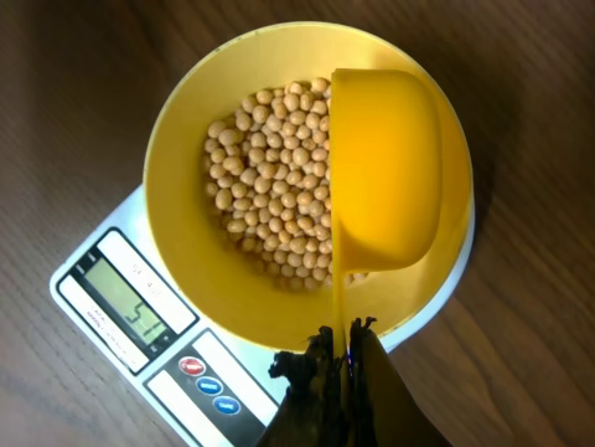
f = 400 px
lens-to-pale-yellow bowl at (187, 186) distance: 16.8 cm
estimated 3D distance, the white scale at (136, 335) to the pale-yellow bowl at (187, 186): 10.8 cm
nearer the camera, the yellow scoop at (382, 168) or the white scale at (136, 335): the yellow scoop
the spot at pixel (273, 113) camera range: 17.3 cm
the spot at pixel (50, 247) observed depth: 24.8 cm
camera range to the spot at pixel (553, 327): 21.7 cm
